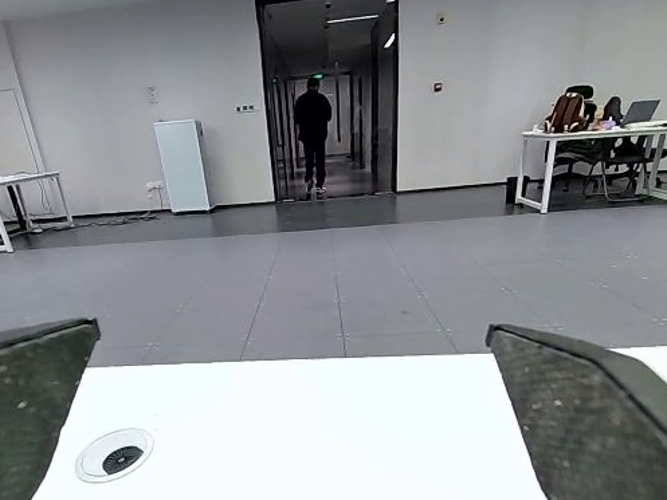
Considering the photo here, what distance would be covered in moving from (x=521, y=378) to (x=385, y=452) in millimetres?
244

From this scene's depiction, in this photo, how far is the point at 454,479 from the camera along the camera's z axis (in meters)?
0.268

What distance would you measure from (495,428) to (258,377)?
0.216 metres

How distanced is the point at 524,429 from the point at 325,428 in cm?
26.7

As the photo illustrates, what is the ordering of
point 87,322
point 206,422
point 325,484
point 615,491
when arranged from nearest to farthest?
1. point 615,491
2. point 87,322
3. point 325,484
4. point 206,422

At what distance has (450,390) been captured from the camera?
0.368 m

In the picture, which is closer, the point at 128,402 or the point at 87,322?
the point at 87,322

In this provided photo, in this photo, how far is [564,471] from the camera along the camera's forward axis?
0.225 feet

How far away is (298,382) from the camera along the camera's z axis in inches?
15.10

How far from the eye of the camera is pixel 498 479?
0.268 metres

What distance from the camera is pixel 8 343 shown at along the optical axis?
6.1 cm

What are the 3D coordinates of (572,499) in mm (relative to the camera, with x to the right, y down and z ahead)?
(39, 41, 67)

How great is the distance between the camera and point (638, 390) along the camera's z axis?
0.192ft

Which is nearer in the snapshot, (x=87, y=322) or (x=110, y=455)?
(x=87, y=322)

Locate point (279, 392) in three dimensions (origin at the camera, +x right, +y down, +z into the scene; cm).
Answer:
(-5.0, 13.4, 36.9)

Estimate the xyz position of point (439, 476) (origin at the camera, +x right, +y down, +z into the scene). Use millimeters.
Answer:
(73, 155, 271)

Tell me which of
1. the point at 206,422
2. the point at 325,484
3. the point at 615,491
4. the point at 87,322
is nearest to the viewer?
the point at 615,491

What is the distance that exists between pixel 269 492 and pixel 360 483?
63mm

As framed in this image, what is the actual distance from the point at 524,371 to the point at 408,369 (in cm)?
33.5

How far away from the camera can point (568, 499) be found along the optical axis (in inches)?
2.65

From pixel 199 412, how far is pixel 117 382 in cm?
11.3

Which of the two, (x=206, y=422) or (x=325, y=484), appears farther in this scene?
(x=206, y=422)

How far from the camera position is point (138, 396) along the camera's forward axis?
1.196 ft
